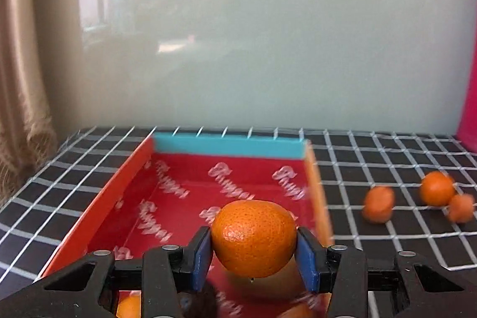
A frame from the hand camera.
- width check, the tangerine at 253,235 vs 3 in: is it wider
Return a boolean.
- false
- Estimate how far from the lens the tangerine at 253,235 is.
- Looks like 12.3 cm.
